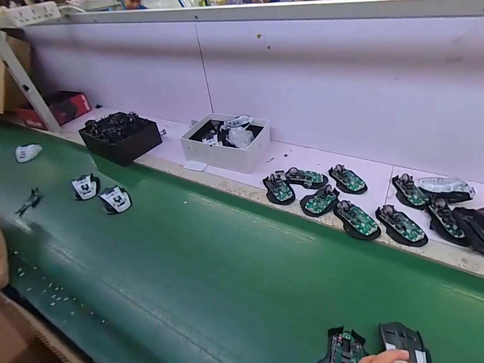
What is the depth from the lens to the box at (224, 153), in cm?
86.8
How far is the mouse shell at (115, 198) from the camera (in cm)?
72.9
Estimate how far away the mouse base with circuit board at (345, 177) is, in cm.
70.8
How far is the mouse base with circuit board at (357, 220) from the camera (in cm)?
60.1
